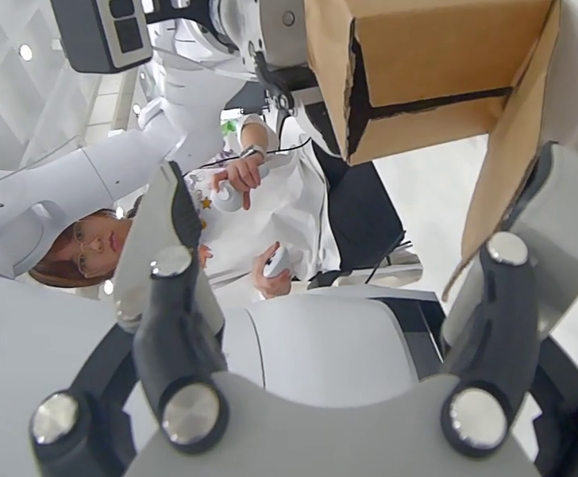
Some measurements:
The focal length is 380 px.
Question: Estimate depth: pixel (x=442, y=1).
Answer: 105 millimetres.

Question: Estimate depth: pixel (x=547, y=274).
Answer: 76 millimetres.

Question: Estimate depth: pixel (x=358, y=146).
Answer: 157 millimetres.

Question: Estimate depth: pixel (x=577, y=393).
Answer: 76 millimetres.

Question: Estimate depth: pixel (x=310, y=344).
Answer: 481 millimetres.

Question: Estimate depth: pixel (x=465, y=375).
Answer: 65 millimetres.

